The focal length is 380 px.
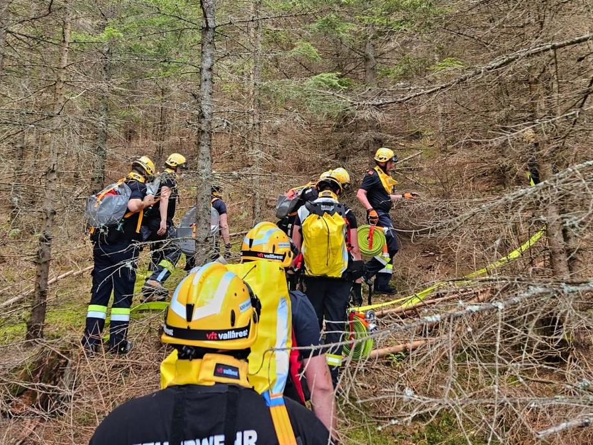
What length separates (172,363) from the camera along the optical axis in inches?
71.0

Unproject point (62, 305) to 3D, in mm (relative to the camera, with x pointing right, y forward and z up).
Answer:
(-4865, 7632, -1729)

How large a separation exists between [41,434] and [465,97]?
790cm

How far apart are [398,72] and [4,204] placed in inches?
353

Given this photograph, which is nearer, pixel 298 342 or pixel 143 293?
pixel 298 342

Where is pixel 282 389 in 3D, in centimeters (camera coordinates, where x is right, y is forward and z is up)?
(-9, 230, -100)

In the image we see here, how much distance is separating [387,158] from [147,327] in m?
5.38

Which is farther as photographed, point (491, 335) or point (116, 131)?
point (116, 131)

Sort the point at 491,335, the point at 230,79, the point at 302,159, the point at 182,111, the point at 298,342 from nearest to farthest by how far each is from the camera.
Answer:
the point at 298,342 < the point at 491,335 < the point at 182,111 < the point at 230,79 < the point at 302,159

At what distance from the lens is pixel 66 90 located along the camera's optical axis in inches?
252

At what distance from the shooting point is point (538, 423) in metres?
4.25

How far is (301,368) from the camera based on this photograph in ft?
9.14

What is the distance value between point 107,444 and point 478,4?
17.7 feet

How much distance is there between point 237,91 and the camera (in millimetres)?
13133

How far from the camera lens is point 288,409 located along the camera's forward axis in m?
1.81

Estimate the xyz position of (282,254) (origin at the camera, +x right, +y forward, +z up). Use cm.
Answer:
(-14, 362, -30)

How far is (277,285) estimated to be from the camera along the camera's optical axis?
2857mm

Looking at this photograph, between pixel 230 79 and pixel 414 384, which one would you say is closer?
pixel 414 384

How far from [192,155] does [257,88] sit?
860 centimetres

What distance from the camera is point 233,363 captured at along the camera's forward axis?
5.79ft

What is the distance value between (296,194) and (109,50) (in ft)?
22.8

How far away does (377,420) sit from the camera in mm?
4294

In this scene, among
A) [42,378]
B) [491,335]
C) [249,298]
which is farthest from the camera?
[42,378]
